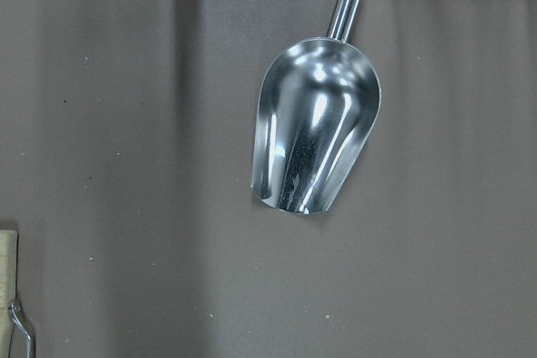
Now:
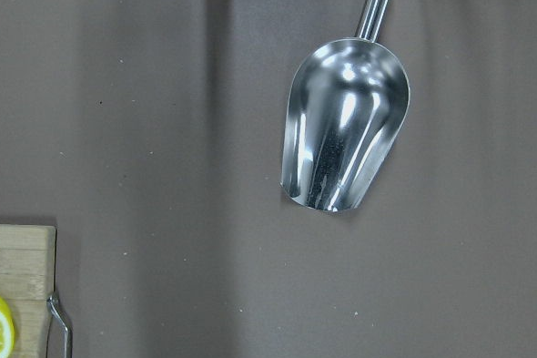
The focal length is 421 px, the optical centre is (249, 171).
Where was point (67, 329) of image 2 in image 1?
[30, 337]
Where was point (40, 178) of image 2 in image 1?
[0, 180]
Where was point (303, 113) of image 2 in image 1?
[274, 113]
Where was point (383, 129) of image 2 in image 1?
[354, 131]
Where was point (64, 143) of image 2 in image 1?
[25, 144]
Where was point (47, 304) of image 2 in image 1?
[8, 312]
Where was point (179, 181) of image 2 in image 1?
[147, 183]
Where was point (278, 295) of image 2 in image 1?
[249, 299]
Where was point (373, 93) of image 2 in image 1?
[345, 94]
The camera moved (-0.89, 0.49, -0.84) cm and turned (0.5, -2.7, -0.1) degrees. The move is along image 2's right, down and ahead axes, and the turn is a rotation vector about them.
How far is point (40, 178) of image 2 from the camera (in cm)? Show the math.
Same point in image 1: (0, 180)
Lens distortion: small
Corrected for the turn = (0, 180) rotated by (-0.5, 2.7, 0.1) degrees = (26, 183)
Shift in x = 26 - 40 = -14 px
Pixels from centre = 26 - 249 = -223 px
Depth = (focal length * move right - pixels from centre * move ahead) / shift = (421 * (-0.89) - (-223) * (-0.84)) / (-14) = (-374.69 - 187.32) / (-14) = -562.01 / (-14) = 40.1 cm
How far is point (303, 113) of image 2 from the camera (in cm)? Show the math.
Same point in image 1: (274, 113)
Lens distortion: small
Corrected for the turn = (274, 113) rotated by (-0.5, 2.7, 0.1) degrees = (294, 117)
Shift in x = 294 - 303 = -9 px, too small to triangulate
Estimated depth ~ 35.8 cm
